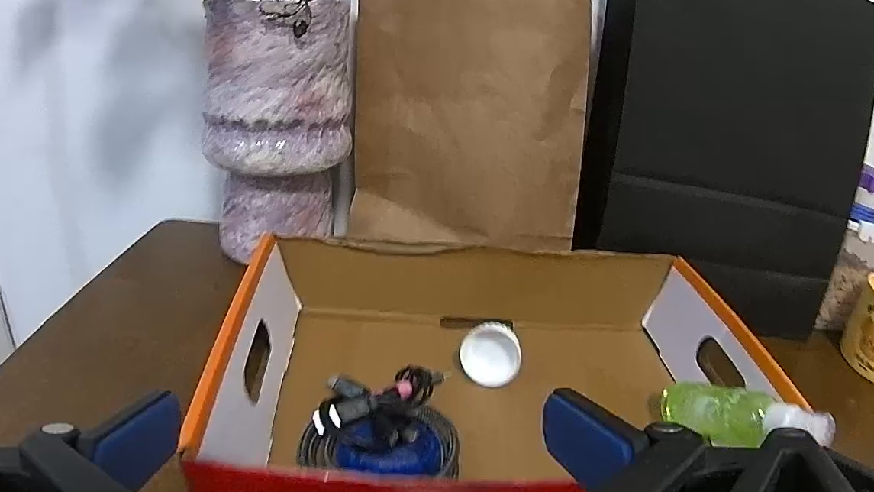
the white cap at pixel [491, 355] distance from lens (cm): 38
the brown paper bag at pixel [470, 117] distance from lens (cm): 47
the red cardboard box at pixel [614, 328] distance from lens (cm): 44
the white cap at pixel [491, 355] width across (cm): 4
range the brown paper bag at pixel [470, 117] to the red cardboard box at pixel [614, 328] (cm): 22
